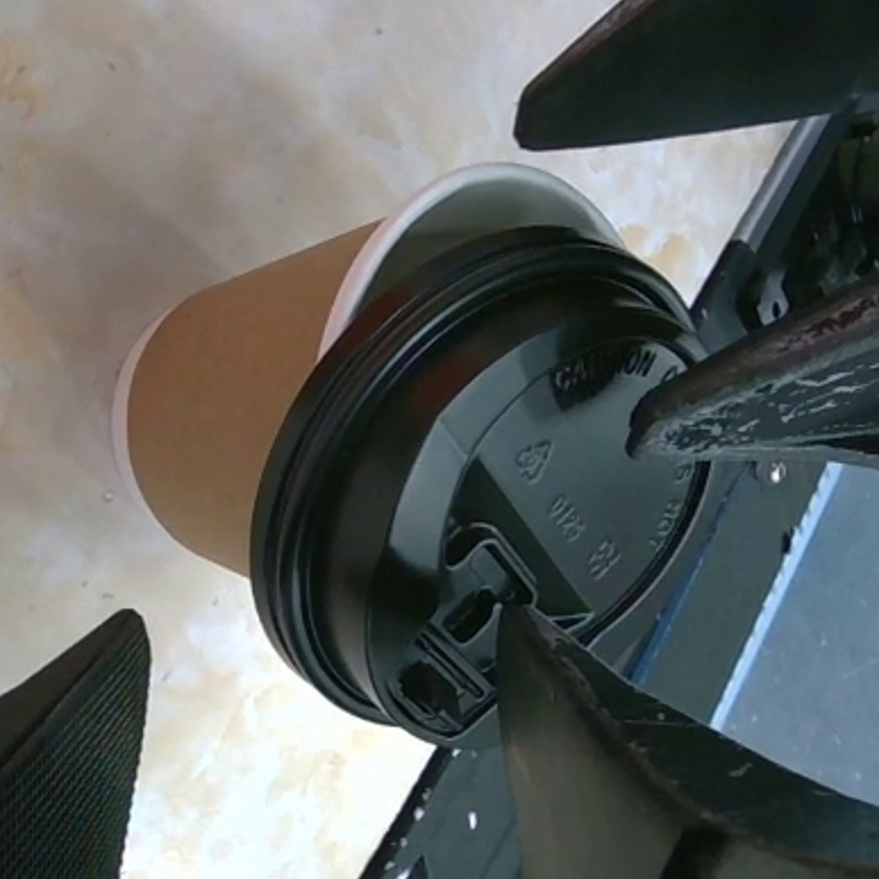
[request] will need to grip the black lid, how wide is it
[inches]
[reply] ~3.2 inches
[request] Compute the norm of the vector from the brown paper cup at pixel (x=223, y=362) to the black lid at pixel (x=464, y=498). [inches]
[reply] ~2.2 inches
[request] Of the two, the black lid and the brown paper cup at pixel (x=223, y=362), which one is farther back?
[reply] the brown paper cup
